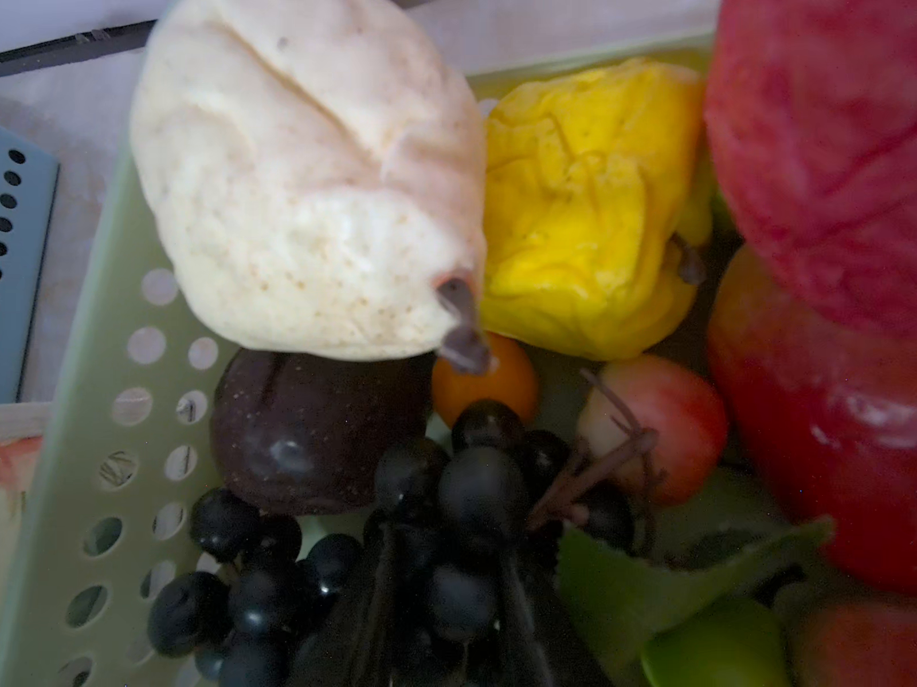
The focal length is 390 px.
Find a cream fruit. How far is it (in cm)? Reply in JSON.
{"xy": [303, 190], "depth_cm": 5.4}
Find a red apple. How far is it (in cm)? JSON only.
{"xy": [874, 238], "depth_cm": 4.7}
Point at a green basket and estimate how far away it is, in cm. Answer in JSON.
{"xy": [88, 417], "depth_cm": 9.2}
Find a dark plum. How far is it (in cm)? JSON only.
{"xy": [314, 428], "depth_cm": 9.2}
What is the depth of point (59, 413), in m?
0.089
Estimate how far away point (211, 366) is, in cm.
12.0
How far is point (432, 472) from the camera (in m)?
0.085
